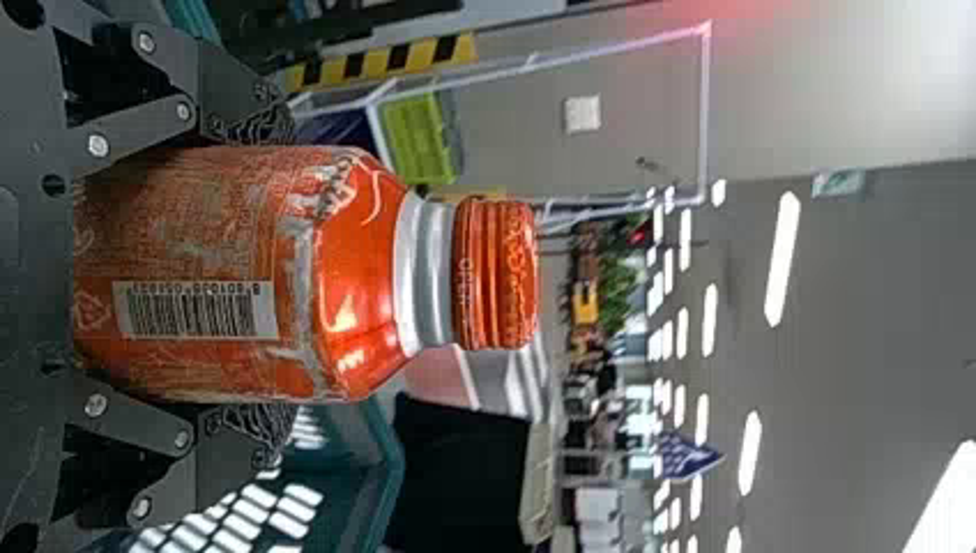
**Question:** Sweeping your eyes across the image from right to left, which do you reach first, the orange bottle at pixel x=275, y=275 or the orange cap at pixel x=496, y=245?
**Answer:** The orange cap

**Question:** A robot computes the horizontal offset from the orange cap at pixel x=496, y=245 to the orange bottle at pixel x=275, y=275 in image pixels, with x increasing rightward. Is that offset negative or positive?
**Answer:** Negative

